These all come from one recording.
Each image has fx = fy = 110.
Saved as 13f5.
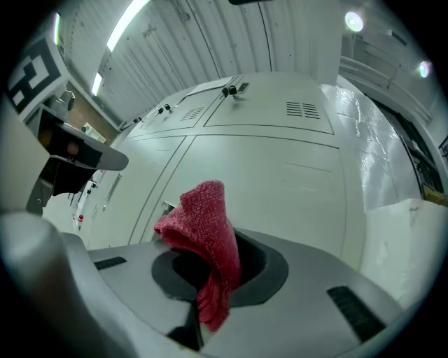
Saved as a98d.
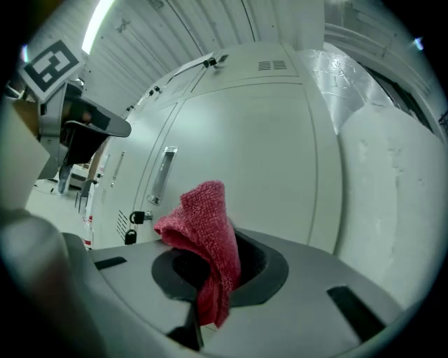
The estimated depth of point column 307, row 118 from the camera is 0.109 m.
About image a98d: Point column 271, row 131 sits 0.122 m from the camera.
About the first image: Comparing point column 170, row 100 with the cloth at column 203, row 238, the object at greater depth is point column 170, row 100.
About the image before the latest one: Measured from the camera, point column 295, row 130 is 0.145 m away.
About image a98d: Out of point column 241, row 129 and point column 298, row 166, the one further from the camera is point column 241, row 129.
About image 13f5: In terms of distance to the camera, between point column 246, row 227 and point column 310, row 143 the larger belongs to point column 310, row 143.
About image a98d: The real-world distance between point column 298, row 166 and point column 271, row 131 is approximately 0.056 m.
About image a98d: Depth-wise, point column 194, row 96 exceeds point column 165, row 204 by 0.069 m.
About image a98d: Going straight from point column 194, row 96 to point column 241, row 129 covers 0.182 m.
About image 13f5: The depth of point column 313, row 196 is 0.098 m.
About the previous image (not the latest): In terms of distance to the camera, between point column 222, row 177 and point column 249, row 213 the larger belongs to point column 222, row 177.
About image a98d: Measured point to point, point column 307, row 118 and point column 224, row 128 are 0.118 m apart.
